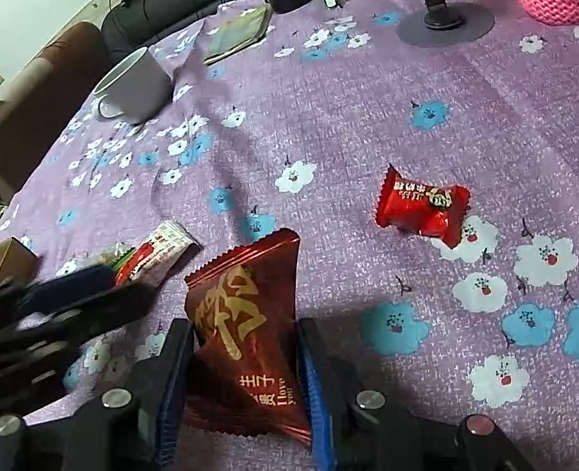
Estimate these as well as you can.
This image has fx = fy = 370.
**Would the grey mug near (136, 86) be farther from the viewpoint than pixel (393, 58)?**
yes

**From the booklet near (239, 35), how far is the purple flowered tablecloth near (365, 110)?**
0.269 m

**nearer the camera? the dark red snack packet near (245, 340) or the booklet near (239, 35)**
the dark red snack packet

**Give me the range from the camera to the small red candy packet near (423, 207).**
0.144 m

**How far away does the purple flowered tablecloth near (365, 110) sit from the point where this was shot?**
0.215 m

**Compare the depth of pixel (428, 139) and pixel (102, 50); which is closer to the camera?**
pixel (428, 139)

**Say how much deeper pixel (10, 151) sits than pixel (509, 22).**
0.923 m

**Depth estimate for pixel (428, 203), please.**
0.142 m

